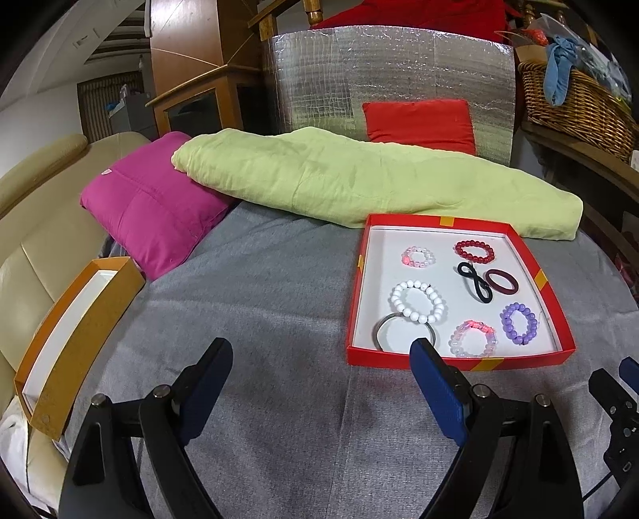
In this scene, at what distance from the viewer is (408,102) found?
71.4 cm

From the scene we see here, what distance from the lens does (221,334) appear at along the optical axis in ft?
0.882

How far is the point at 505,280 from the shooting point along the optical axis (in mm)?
269

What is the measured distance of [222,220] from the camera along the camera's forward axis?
0.488 m

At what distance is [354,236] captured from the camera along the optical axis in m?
0.405

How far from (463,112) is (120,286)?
111.3cm

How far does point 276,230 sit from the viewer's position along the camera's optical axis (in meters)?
0.432

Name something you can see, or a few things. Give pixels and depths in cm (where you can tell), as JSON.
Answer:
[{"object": "orange box", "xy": [80, 343]}, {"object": "grey cloth", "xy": [248, 304], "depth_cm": 30.5}]

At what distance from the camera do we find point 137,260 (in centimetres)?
37.1

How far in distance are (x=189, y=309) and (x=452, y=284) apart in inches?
13.90

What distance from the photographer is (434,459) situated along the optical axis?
13.9 cm

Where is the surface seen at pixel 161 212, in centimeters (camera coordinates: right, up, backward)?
(-30.6, 12.1, -39.7)

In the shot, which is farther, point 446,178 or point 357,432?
point 446,178

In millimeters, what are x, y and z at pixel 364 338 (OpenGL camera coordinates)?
(46, -65, -239)

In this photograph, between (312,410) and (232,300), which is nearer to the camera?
(312,410)

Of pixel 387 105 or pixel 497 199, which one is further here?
pixel 387 105

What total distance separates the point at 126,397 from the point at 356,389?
10.67 inches

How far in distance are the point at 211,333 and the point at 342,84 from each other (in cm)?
95.0
